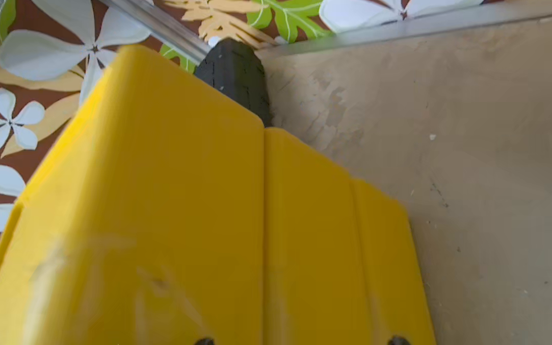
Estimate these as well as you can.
Seen from the camera, the spot at pixel [366, 95] lies at a depth of 35.4 centimeters.
Weighing the spot at pixel [369, 59] against the spot at pixel [36, 75] for camera distance, the nearer is the spot at pixel [369, 59].
Judging by eye, the spot at pixel [189, 209] is 12.6 centimeters from the camera.
Between the spot at pixel [347, 84] and the spot at pixel [26, 335], the nearer to the camera turns out to be the spot at pixel [26, 335].
The camera sees the spot at pixel [318, 115] at a depth of 39.9 centimeters.
